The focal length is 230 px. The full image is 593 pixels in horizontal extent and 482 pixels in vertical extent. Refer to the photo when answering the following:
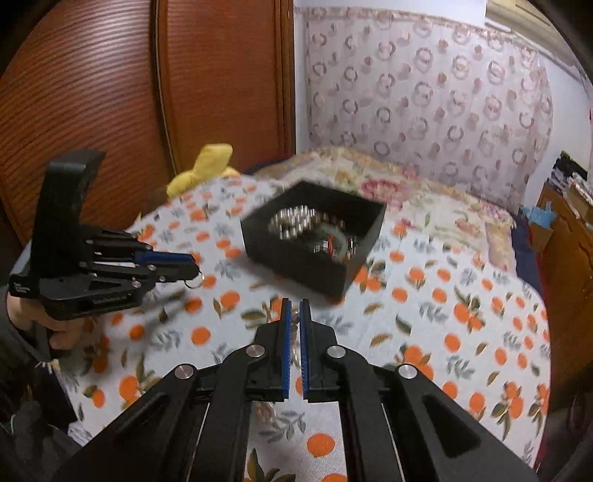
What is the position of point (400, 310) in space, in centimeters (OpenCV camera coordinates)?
(11.0, 6.4, 21.6)

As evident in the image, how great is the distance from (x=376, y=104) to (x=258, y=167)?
4.333 ft

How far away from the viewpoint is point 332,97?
178.4 centimetres

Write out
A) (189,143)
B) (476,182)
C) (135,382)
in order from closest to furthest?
(135,382), (189,143), (476,182)

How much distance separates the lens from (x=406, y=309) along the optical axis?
21.7cm

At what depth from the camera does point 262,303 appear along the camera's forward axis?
23.0 centimetres

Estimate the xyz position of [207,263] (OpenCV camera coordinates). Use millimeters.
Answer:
(-112, 16, 276)

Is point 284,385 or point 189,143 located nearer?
point 284,385

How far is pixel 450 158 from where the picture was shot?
150.8 centimetres

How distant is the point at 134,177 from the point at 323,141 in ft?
6.218

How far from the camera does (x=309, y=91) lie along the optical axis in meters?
1.854

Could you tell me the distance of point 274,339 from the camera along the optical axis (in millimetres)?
92

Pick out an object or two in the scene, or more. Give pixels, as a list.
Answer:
- wooden wardrobe (111, 93)
- ring (195, 283)

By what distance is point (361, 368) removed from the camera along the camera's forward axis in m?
0.069

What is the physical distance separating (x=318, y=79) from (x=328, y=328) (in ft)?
7.659

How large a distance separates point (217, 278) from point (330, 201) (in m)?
0.180

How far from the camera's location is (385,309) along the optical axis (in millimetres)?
219

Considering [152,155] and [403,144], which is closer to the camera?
[152,155]
